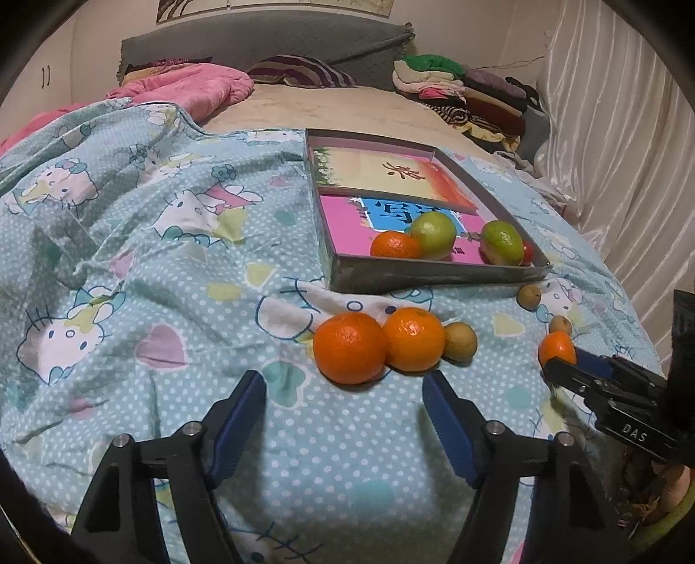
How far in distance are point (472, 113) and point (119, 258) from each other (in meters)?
1.86

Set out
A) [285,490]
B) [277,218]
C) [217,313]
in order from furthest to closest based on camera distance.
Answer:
[277,218], [217,313], [285,490]

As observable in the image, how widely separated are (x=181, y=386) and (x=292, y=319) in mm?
75

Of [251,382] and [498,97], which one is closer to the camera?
[251,382]

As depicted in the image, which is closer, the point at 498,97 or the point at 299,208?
the point at 299,208

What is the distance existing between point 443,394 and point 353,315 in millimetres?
68

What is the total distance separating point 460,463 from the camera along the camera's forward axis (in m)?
0.07

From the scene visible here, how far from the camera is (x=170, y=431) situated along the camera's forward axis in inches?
4.23

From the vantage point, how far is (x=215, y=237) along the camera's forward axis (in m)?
0.20

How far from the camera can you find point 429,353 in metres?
0.15

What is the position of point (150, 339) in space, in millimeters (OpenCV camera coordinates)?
(-116, 21, 128)

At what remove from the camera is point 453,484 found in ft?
0.36

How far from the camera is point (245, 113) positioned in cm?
50.8

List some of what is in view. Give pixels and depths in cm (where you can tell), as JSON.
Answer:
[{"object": "shallow grey box", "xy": [429, 275], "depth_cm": 18.2}, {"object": "blue cartoon-print sheet", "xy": [173, 269], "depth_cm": 13.9}, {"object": "pink quilt", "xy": [190, 87]}, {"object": "brown fruit", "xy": [459, 341], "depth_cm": 15.6}]

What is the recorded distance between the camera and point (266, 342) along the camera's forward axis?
0.429 ft

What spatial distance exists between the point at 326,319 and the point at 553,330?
0.20m

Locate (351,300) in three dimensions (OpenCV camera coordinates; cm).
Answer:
(0.4, -0.2, 16.9)

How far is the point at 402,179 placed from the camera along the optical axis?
30.2 centimetres
